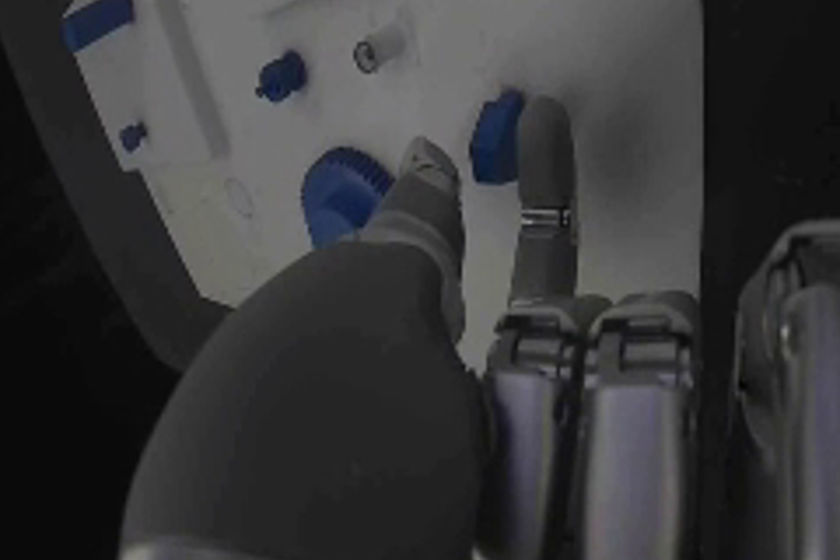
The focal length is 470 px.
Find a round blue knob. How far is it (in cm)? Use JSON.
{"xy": [344, 187], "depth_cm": 19.6}
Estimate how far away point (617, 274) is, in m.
0.17
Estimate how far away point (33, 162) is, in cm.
85.8
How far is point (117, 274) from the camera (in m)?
0.54
